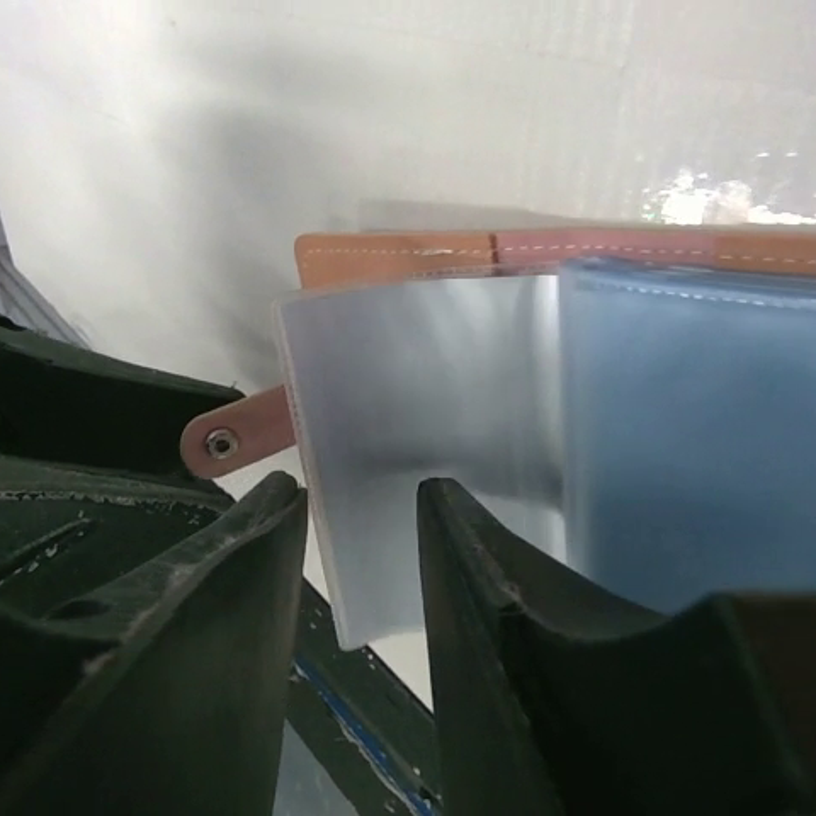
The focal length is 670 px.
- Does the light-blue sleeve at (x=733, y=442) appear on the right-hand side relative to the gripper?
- Yes.
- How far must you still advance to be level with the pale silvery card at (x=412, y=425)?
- 1 cm.
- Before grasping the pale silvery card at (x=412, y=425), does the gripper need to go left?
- No.
